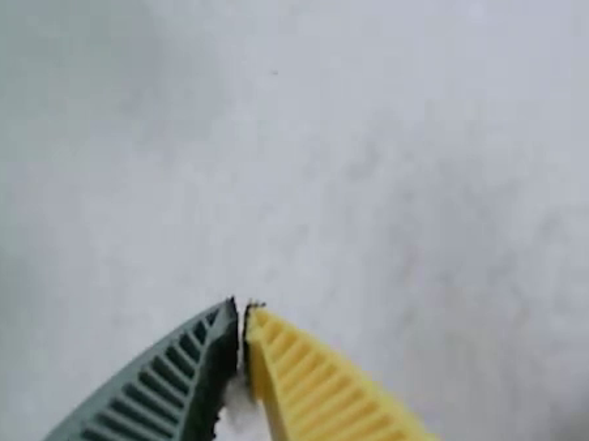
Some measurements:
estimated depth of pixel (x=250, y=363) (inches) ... 5
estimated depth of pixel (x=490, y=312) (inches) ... 8
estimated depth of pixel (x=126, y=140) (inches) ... 8
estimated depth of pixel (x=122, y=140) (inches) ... 8
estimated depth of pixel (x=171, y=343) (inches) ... 4
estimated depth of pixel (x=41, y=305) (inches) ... 8
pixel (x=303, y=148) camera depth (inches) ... 8
